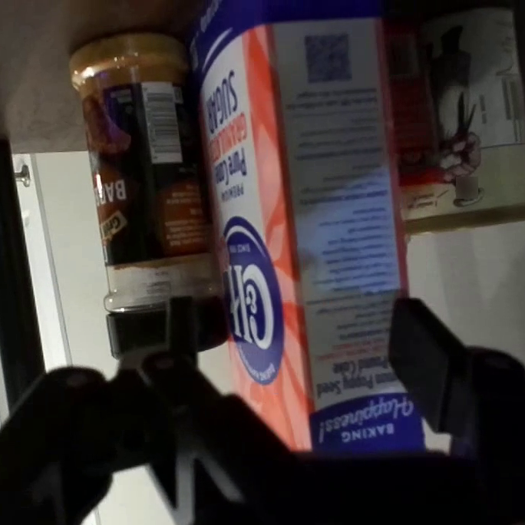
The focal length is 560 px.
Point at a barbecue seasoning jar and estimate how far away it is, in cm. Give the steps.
Pixel: (129, 67)
Edge pixels: (124, 35), (164, 308)
Span in pixels = √((164 - 124)² + (308 - 35)²) = 276 px
True span ≈ 11.5 cm
Distance = focal length × true span / span in pixels = 560 × 11.5 / 276 = 23.3 cm
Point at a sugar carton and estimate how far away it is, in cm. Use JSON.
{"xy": [286, 54], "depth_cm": 17.0}
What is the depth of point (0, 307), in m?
0.385
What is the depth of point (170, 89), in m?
0.238
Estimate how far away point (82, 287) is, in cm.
148.4
